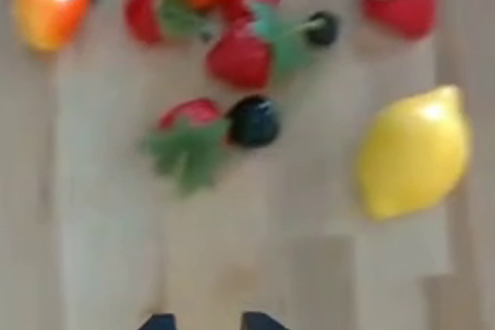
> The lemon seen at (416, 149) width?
46 millimeters
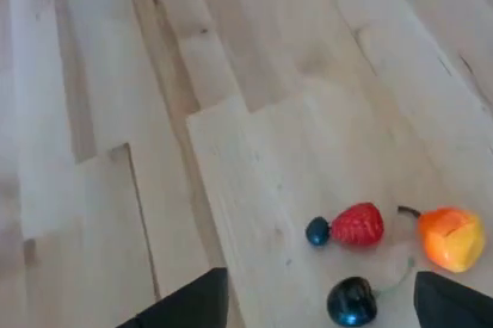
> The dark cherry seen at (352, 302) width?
24 millimeters
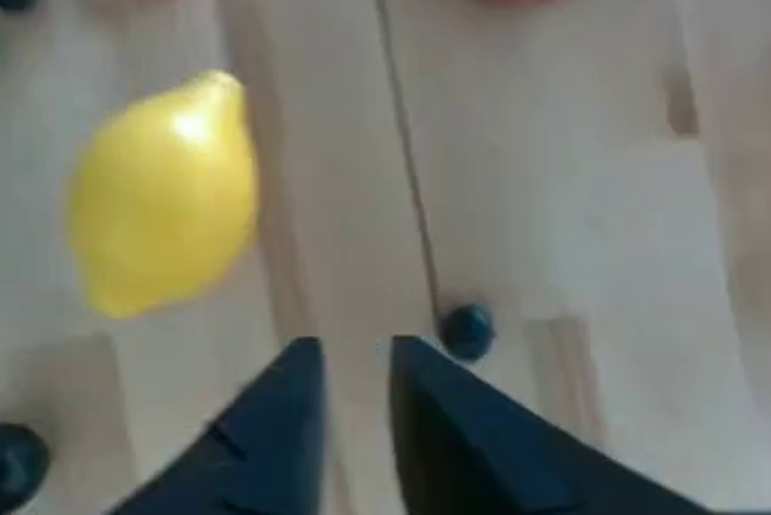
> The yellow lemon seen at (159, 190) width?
45 millimeters
